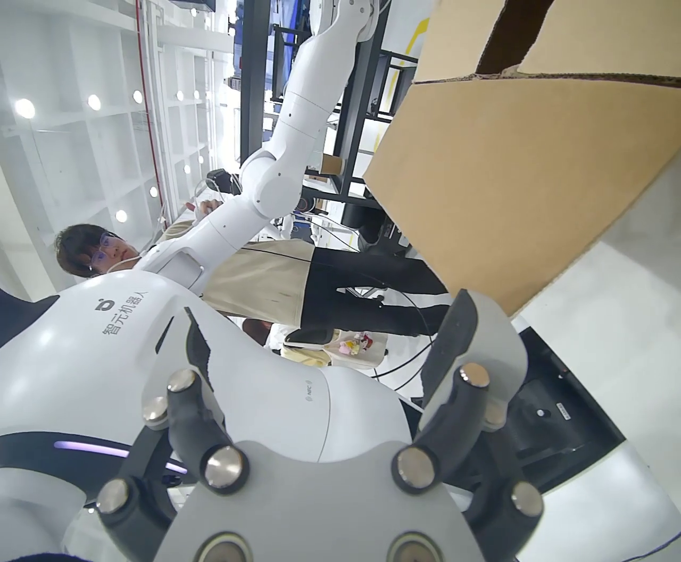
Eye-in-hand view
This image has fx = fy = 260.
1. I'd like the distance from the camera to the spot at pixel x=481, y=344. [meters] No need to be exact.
Approx. 0.08 meters.
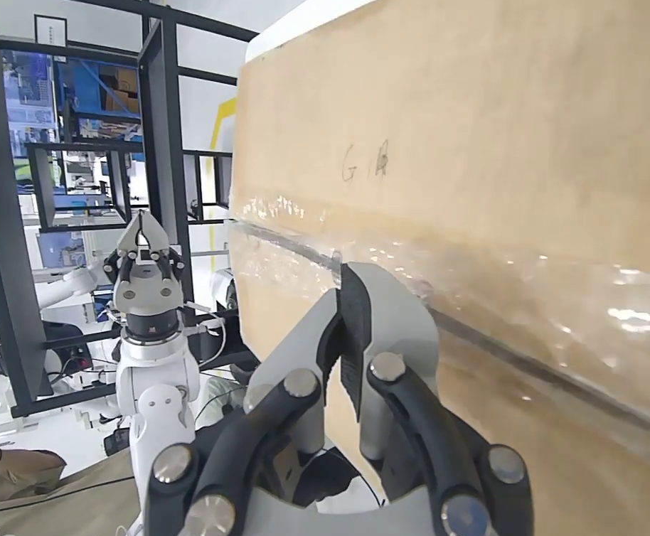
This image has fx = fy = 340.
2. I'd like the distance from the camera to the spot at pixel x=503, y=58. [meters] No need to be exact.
Approx. 0.11 meters.
